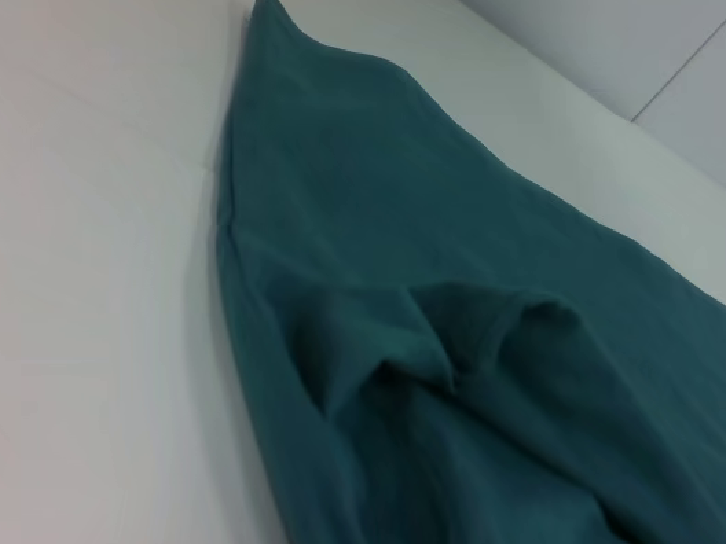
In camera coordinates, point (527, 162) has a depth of 59.6cm.
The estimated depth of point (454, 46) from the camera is 70.2cm.
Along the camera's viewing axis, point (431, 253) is 38.8cm out.
